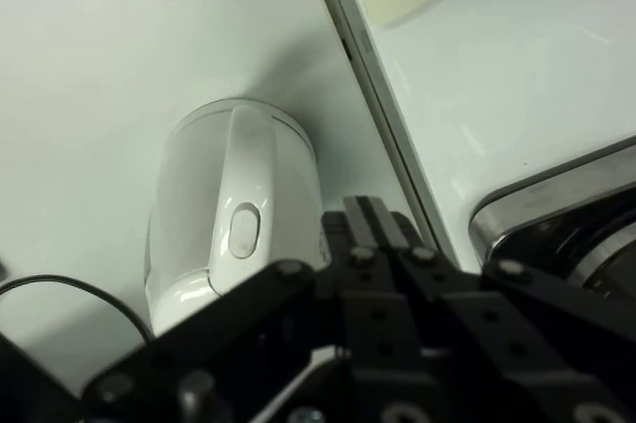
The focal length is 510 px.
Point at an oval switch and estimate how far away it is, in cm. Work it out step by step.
Pixel: (245, 218)
Endpoints: (240, 258), (247, 208)
Size in the image = √((247 - 240)² + (258 - 208)²) = 50 px
Physical size ≈ 3.0 cm
Depth = focal length · physical size / size in the image = 510 · 3.0 / 50 = 30.6 cm
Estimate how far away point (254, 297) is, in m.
0.109
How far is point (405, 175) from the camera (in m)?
0.533
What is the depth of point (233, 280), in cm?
30.0
